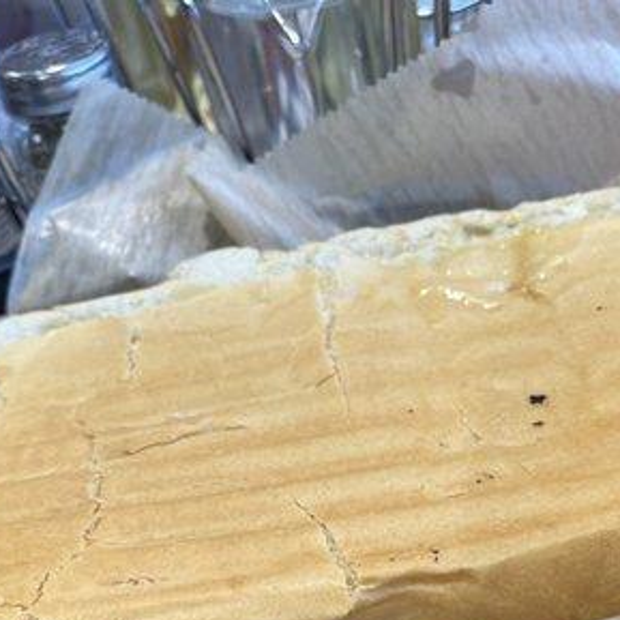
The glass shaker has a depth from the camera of 57 cm.
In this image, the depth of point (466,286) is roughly 51 cm.
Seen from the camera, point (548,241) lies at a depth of 51 cm.
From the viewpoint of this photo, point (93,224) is 56 cm away.
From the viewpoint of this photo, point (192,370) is 51 cm away.
